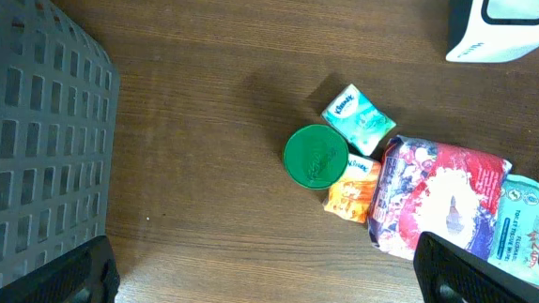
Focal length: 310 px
Q: Taking max over x of the image's centre point and the teal packet @ (352,114), which would be picked, the centre or the object?
A: the object
Q: Which side of the frame should the arm head for if it wants to touch the teal packet @ (352,114): right or left?
A: right
